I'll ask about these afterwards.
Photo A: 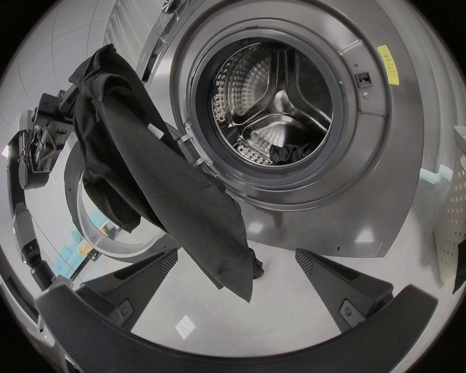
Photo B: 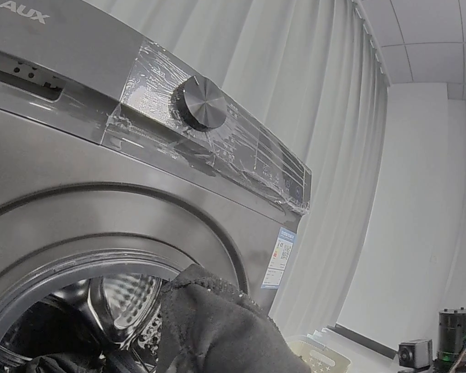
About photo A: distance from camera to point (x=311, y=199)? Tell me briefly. 25.5 cm.
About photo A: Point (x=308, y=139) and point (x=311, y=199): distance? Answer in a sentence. That's roughly 28.7 cm.
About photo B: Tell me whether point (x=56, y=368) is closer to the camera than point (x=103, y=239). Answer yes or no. no
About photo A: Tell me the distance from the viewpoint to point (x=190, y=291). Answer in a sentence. Its depth is about 43.4 cm.
